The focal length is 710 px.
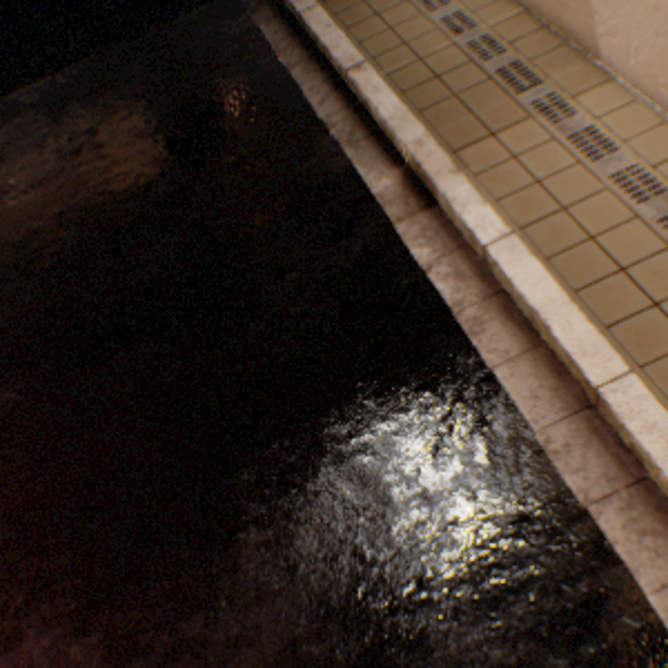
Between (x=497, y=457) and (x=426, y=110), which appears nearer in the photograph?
(x=497, y=457)

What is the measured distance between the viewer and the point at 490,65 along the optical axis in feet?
20.5

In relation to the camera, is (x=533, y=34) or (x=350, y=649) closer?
(x=350, y=649)

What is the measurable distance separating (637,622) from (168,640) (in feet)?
8.27

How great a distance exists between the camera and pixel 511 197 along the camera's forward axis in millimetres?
5170

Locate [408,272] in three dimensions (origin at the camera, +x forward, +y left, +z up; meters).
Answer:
(5.26, -0.55, 0.42)

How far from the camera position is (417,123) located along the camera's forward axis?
602 cm

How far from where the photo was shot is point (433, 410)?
14.5 ft

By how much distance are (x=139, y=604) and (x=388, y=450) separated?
174cm

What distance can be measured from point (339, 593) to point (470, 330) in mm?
1935

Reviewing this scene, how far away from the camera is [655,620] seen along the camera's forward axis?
10.9ft

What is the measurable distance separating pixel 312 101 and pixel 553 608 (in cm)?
521

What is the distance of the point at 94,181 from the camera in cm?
719

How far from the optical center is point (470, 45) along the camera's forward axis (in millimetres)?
6535

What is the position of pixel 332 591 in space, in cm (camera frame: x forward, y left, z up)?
(384, 0, -144)

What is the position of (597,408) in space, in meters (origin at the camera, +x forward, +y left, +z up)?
(4.08, -1.54, -0.45)

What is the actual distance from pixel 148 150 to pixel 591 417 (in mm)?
5135

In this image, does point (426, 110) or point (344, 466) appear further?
point (426, 110)

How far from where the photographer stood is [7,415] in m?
5.42

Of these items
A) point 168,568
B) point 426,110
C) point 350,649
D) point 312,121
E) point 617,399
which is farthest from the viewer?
point 312,121

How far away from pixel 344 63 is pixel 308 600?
16.5ft

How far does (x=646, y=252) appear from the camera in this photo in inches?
178

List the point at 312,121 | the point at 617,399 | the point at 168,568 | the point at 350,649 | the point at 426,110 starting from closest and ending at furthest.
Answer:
the point at 350,649 < the point at 617,399 < the point at 168,568 < the point at 426,110 < the point at 312,121
